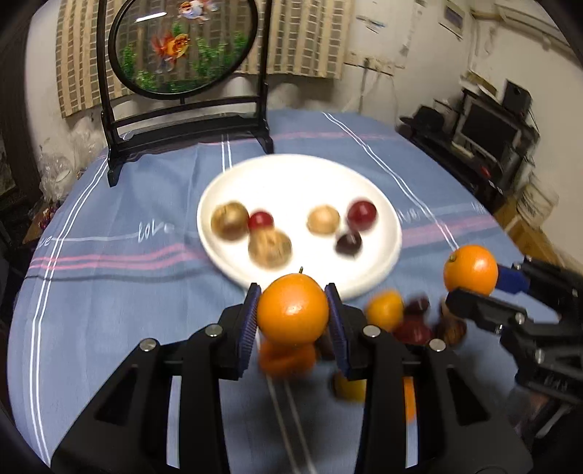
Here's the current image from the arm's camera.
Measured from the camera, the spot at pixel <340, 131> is 52.4 centimetres away.
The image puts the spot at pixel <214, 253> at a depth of 21.2 centimetres.
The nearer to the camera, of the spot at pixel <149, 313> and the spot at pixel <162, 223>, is the spot at pixel <149, 313>.
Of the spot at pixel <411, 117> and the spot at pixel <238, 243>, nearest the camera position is the spot at pixel <238, 243>.
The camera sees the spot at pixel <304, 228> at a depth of 28.5 centimetres.
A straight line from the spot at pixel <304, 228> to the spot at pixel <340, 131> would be 36.5 centimetres long.
